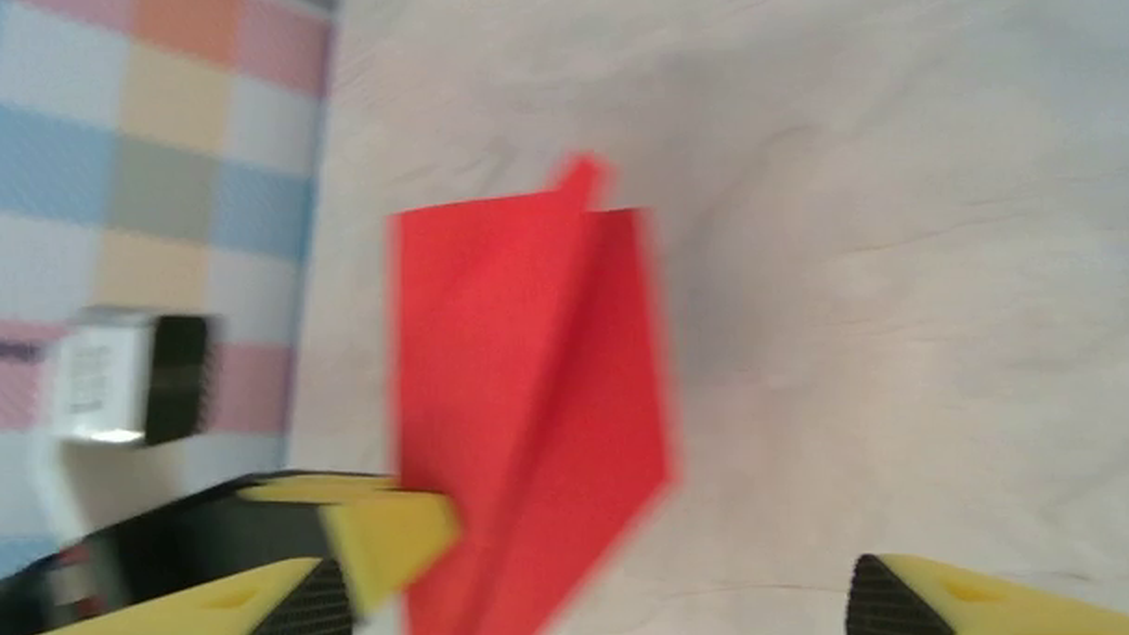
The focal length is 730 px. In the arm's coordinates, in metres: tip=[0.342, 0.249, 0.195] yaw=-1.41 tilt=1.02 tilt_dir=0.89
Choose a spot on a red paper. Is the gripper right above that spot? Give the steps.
Red paper: pixel (530, 409)
Where the gripper would land: (1056, 528)
Error right in the picture ≈ -0.113 m
Error up in the picture ≈ 0.038 m
Picture right, in the arm's axes = (cos(yaw), sin(yaw)) = (cos(-1.41), sin(-1.41)) = (0.160, -0.987)
Picture up, in the arm's axes = (-sin(yaw), cos(yaw)) = (0.987, 0.160)
Move = error right × picture right + error up × picture up = -0.113 × (0.160, -0.987) + 0.038 × (0.987, 0.160) = (0.019, 0.118) m
Target = tip + move = (0.342, 0.249) + (0.019, 0.118) = (0.361, 0.367) m
Distance to move = √(0.019² + 0.118²) = 0.120 m
Lined up (within 0.02 m)? 0.120 ≥ 0.02, so no
